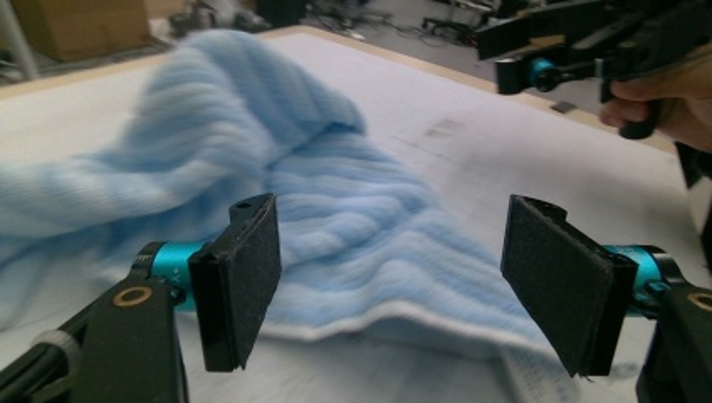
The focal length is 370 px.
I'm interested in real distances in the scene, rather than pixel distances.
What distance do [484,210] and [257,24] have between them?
7.674ft

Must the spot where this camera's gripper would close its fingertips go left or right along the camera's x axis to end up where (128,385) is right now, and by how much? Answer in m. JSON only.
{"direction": "left", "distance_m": 0.038}

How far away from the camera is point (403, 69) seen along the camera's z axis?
0.48 metres

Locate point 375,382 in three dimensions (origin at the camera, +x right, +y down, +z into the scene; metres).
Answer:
(0.008, 0.077, 0.155)

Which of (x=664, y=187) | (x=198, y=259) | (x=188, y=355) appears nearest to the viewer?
(x=198, y=259)

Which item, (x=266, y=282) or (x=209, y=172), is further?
(x=209, y=172)

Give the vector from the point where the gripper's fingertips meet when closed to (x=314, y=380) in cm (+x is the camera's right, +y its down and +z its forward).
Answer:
(-2.7, 6.7, 3.8)

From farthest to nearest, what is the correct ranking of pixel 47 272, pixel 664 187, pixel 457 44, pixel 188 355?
1. pixel 457 44
2. pixel 664 187
3. pixel 47 272
4. pixel 188 355

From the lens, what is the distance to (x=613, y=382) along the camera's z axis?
0.17 m

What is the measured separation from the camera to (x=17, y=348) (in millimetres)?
145

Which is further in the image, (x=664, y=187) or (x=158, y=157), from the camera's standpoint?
(x=664, y=187)

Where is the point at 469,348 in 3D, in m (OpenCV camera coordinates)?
(0.054, 0.070, 0.172)

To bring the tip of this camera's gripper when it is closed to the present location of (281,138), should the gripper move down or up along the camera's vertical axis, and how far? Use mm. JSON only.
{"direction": "up", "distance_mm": 49}

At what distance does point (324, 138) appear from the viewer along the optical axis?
252mm

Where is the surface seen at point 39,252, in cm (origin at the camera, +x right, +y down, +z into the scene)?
(-15.9, 2.6, 18.2)

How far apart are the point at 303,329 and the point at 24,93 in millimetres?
327

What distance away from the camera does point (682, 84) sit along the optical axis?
21.9 centimetres

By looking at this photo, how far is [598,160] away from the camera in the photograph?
34.6 cm

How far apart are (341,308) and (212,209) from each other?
0.09m

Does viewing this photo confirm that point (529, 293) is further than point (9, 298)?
No

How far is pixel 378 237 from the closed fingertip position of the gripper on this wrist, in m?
0.09

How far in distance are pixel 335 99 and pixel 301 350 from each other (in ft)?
0.52

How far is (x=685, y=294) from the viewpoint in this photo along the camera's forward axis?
0.06 meters

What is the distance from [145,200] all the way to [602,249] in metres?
0.18

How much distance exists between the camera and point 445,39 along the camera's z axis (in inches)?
128.49

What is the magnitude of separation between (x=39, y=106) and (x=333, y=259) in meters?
0.28

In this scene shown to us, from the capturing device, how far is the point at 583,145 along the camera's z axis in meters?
0.37
